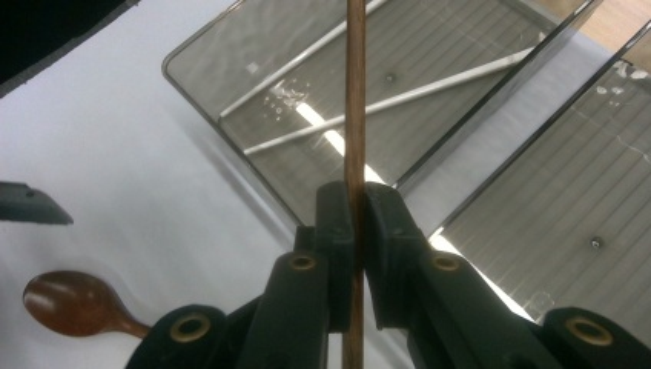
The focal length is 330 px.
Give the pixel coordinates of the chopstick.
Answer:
(353, 93)

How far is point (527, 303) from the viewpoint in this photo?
21.1cm

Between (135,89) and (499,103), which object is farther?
(135,89)

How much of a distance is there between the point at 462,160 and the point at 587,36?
14.5cm

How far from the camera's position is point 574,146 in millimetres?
236

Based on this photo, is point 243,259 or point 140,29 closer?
point 243,259

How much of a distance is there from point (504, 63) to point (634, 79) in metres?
0.093

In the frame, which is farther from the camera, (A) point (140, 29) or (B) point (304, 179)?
(A) point (140, 29)

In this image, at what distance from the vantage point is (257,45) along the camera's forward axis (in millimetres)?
248

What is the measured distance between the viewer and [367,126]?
0.843 ft

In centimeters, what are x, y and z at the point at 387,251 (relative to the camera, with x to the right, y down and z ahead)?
(1.4, 1.5, 7.3)

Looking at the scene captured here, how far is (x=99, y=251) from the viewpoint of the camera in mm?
251

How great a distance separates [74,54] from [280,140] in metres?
0.223

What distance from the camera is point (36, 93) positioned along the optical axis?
29.9cm

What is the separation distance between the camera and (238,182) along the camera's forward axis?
10.09 inches

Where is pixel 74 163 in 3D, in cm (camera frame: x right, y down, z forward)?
(-20.8, -1.7, 27.5)

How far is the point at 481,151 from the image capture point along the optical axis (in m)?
0.243

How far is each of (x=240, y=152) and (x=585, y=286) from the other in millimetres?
229
